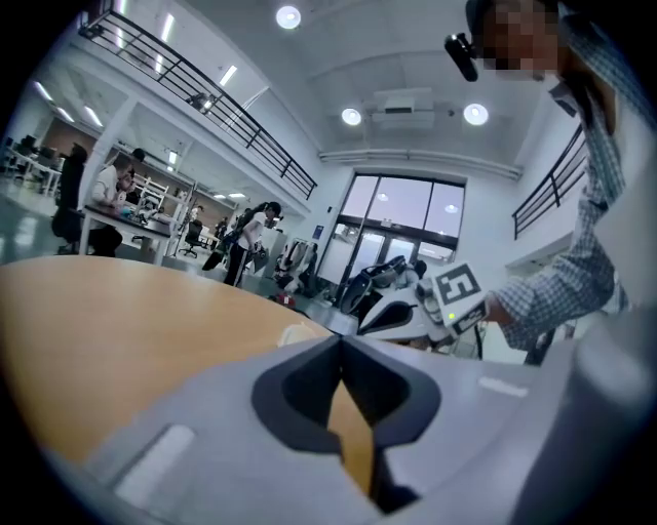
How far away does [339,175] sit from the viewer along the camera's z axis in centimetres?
451.4

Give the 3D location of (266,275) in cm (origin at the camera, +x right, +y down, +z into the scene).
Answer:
(-182.3, 39.6, 410.5)

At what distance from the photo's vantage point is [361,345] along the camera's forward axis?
0.084m

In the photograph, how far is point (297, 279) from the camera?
12.606ft

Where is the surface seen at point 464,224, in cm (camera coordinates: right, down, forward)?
(300.4, -84.4, 283.6)

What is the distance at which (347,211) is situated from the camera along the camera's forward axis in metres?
4.503

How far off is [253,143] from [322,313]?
414.2 cm

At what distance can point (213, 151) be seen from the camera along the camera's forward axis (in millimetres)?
2167

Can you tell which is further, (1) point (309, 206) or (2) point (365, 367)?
(1) point (309, 206)

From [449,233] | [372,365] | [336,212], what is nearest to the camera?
[372,365]

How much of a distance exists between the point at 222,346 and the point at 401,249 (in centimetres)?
403.7

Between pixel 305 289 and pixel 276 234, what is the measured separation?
1776 millimetres

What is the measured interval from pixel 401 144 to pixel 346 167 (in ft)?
5.903

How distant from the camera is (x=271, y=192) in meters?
3.534

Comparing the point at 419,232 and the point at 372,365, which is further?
the point at 419,232

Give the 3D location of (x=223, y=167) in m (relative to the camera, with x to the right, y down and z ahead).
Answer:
(-2.421, -2.090, 2.724)

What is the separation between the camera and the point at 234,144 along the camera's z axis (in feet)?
7.684

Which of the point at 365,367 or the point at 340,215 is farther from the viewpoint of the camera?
the point at 340,215

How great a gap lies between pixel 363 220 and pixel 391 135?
8.777 ft

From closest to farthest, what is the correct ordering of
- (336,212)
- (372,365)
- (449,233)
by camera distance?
(372,365) → (449,233) → (336,212)

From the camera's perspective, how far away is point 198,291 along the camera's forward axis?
0.409 metres

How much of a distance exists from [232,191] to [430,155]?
18.091 ft

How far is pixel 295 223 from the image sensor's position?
186.55 inches
